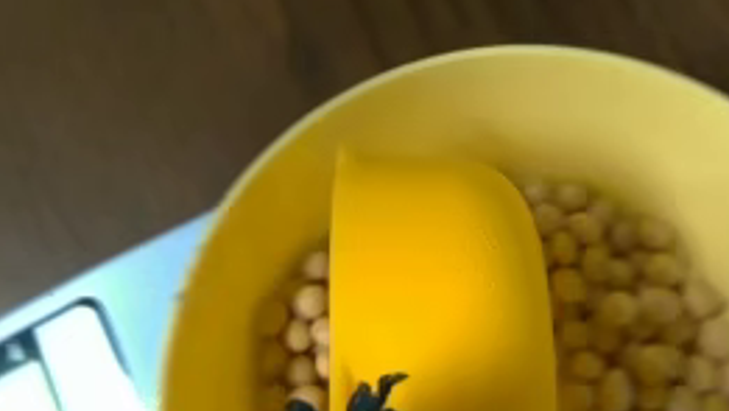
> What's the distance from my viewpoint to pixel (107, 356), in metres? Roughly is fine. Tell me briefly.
The camera sees pixel (107, 356) at a depth of 0.21 metres.
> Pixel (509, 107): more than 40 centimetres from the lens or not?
Nope
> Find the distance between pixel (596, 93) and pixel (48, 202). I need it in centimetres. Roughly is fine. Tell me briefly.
The real-world distance between pixel (596, 93) and pixel (48, 202) is approximately 15 centimetres.
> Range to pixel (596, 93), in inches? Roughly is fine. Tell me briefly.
Pixel (596, 93) is at a depth of 6 inches.
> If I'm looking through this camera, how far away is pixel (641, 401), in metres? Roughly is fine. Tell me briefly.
The distance between the lens and pixel (641, 401) is 0.18 metres.
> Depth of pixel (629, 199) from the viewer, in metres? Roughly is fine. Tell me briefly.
Pixel (629, 199) appears at a camera distance of 0.18 metres.
